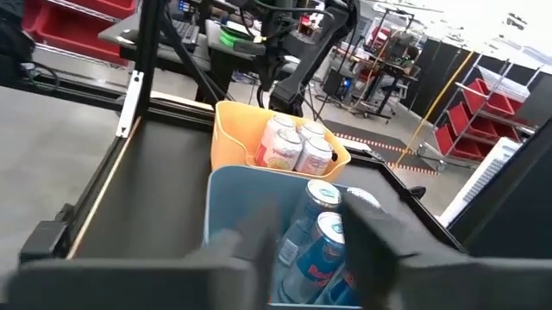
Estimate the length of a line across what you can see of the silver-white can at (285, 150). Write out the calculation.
True size ≈ 6.2 cm
Opposite edges: (270, 144), (299, 157)
Size in the image = √((299 - 270)² + (157 - 144)²) = 32 px
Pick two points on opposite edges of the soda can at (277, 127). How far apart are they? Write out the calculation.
True size ≈ 9.7 cm
Opposite edges: (257, 149), (289, 116)
Size in the image = √((289 - 257)² + (149 - 116)²) = 46 px
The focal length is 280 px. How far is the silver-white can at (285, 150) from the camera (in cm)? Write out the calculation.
Distance = focal length × true size / size in the image = 280 × 6.2 / 32 = 54.2 cm
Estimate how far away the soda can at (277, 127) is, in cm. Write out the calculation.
Distance = focal length × true size / size in the image = 280 × 9.7 / 46 = 59.0 cm
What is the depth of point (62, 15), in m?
2.151
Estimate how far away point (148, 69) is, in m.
0.612
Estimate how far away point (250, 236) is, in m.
0.076
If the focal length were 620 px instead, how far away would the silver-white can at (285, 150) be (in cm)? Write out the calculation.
Distance = focal length × true size / size in the image = 620 × 6.2 / 32 = 120.1 cm
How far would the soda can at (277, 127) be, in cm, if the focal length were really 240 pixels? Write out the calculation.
Distance = focal length × true size / size in the image = 240 × 9.7 / 46 = 50.6 cm
